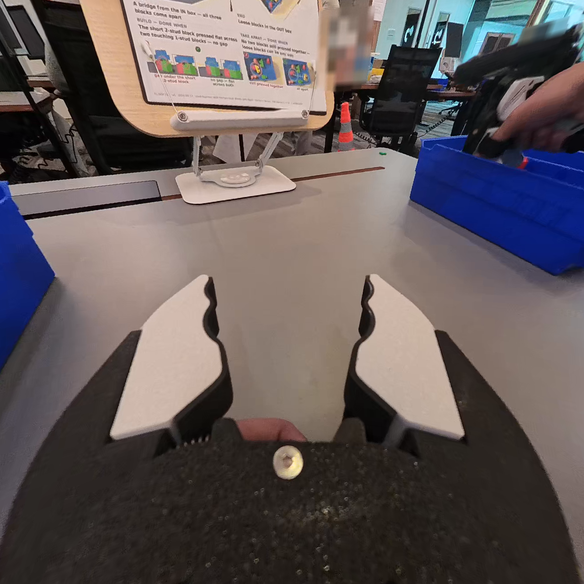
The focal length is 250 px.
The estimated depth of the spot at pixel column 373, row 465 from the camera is 1.9 inches.
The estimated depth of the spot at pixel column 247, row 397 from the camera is 7.6 inches.
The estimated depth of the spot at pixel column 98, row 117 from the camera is 49.7 inches.
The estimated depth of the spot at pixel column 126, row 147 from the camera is 53.5 inches.
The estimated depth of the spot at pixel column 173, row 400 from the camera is 2.5 inches.
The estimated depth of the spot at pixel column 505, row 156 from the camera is 15.1 inches.
